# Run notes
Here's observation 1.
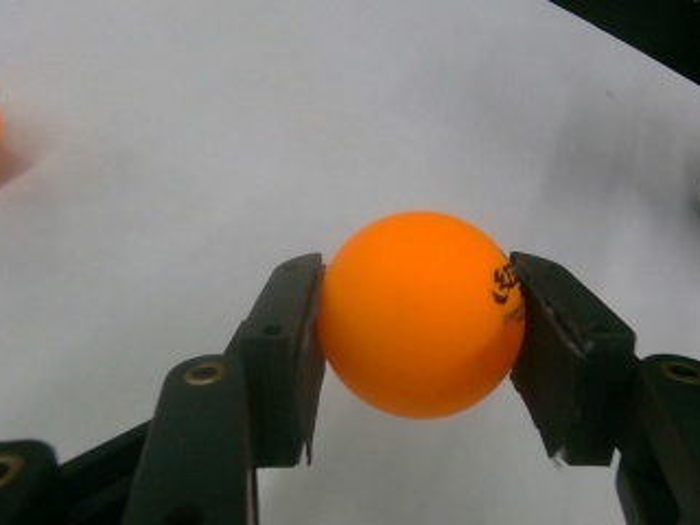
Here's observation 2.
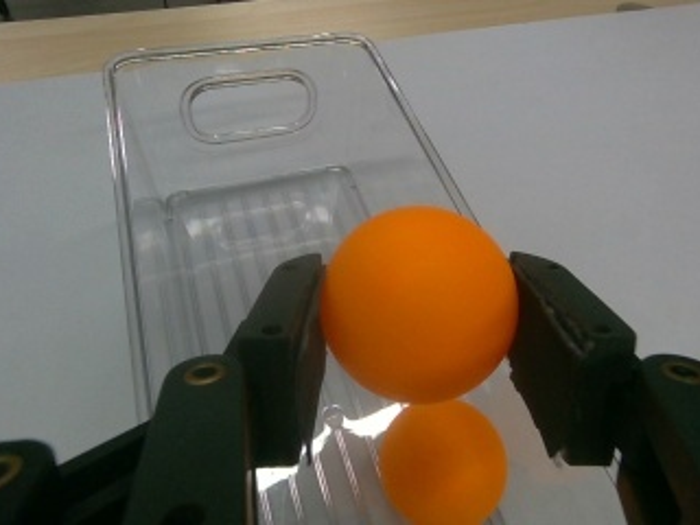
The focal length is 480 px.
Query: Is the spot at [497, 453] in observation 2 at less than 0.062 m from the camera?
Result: no
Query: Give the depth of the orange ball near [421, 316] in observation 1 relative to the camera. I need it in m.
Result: It's 0.068 m away.
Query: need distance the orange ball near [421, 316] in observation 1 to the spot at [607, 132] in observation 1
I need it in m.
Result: 0.291 m
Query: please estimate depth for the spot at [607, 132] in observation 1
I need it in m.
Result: Looks like 0.297 m.
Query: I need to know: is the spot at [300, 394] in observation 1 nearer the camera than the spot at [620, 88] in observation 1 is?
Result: yes
